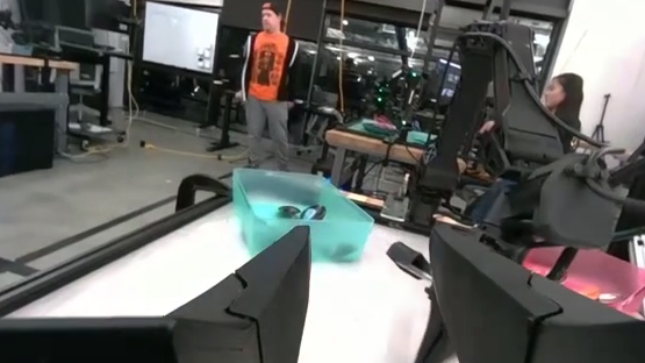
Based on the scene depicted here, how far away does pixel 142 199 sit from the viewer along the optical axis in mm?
2764

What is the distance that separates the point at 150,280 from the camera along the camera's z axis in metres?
0.433

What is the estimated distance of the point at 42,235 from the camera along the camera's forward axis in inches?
81.21

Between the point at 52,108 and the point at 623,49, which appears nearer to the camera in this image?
the point at 52,108

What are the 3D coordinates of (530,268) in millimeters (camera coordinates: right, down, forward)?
(375, 156, 663)

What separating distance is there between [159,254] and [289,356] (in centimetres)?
46.5

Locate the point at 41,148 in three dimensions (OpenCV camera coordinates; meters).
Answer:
(-2.132, -0.252, 2.899)

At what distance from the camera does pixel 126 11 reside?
3.585 metres

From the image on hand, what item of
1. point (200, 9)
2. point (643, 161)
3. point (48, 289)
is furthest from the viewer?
point (200, 9)

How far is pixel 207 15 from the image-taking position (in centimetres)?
488.2

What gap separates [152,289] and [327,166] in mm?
2368

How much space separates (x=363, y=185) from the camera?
304.6cm

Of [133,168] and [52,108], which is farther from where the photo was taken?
[133,168]

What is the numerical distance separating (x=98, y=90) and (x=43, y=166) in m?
1.466

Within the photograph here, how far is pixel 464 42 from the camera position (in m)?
0.546

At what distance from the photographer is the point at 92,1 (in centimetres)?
336.5

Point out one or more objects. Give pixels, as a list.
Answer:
- person stands (270, 75)

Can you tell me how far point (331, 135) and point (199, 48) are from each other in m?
3.691
